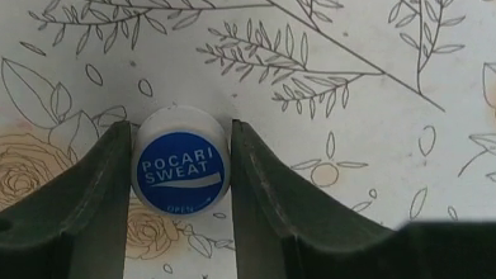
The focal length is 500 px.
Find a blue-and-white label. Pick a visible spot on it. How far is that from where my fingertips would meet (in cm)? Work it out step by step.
Where the fingertips would meet: pixel (183, 133), depth: about 14.9 cm
Blue-and-white label: pixel (180, 174), depth: about 13.7 cm
Forward = object depth - fingertip depth = 13.7 - 14.9 = -1.2 cm
Right of the fingertips: about -0.1 cm
Down from the fingertips: about 1.0 cm
Distance = sqrt(forward^2 + right^2 + down^2) = sqrt((-1.2)^2 + (-0.1)^2 + 1.0^2) = 1.6 cm
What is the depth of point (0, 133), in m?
0.154
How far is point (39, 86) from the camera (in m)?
0.148
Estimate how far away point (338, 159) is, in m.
0.159
